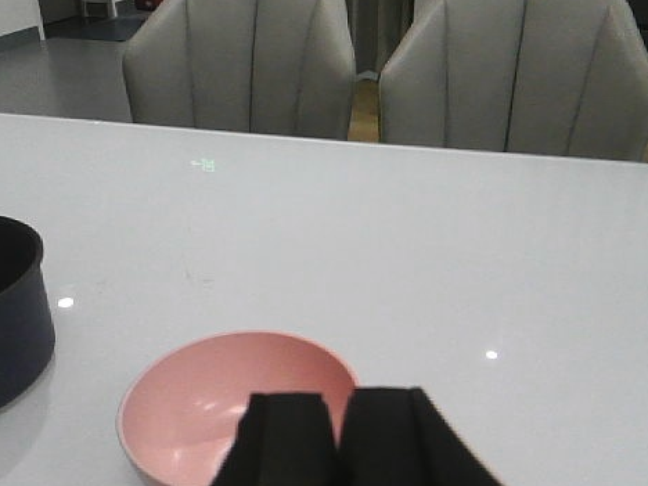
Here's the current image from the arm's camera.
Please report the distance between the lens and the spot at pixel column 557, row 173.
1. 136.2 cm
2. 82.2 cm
2
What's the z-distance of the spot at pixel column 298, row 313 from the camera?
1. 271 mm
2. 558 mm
2
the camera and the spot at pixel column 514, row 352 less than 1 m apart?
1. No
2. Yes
2
